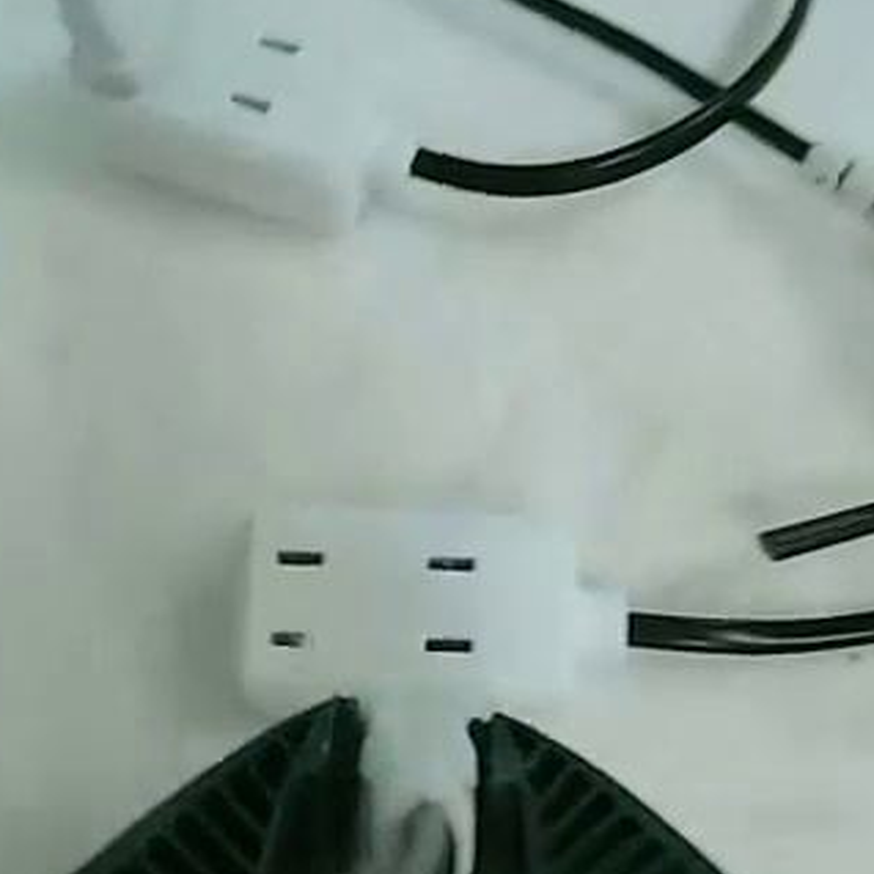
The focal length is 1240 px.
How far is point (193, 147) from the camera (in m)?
0.21
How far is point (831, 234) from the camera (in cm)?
21.4
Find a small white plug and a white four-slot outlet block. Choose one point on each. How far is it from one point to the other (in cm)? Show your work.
Small white plug: at (405, 801), depth ≈ 12.9 cm
White four-slot outlet block: at (416, 600), depth ≈ 17.7 cm
Difference in the image plane ≈ 2.0 cm
Depth difference = 17.7 − 12.9 = 4.8 cm
Total distance = √(difference in the image plane² + depth difference²) = √(2.0² + 4.8²) = 5.2 cm
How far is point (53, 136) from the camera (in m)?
0.22
